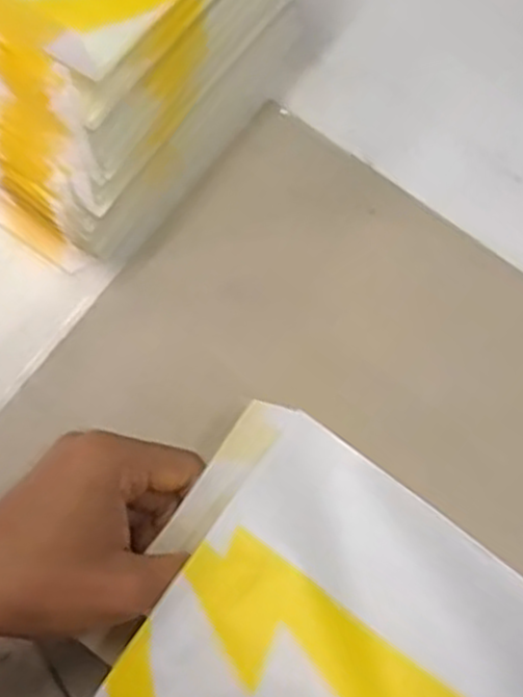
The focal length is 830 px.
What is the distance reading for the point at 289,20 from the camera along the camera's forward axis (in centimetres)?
47.9

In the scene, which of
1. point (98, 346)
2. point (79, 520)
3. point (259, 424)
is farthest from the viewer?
point (98, 346)

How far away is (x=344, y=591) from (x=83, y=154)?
212 millimetres

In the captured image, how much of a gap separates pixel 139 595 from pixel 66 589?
1.21 inches

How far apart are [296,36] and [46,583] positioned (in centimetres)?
32.8

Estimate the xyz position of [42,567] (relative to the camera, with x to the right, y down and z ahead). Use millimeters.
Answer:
(-85, 85, 310)

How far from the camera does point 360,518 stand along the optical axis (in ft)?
1.098

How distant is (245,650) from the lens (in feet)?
1.053

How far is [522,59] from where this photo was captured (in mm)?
484

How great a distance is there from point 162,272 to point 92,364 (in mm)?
60

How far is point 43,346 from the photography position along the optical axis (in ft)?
1.396

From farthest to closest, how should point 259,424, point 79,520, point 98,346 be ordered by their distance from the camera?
point 98,346, point 259,424, point 79,520

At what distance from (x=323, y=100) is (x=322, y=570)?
269mm

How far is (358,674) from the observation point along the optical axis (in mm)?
314

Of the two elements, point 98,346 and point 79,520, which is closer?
point 79,520

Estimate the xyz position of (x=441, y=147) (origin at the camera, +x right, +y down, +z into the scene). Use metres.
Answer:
(0.097, -0.108, 0.469)

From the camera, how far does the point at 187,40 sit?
0.377 metres

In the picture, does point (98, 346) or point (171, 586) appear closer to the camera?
point (171, 586)

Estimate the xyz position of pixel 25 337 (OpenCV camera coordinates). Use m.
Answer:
(-0.122, -0.005, 0.427)

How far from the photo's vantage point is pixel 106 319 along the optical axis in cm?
42.9

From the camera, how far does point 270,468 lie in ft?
1.125

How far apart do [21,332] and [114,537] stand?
149 mm
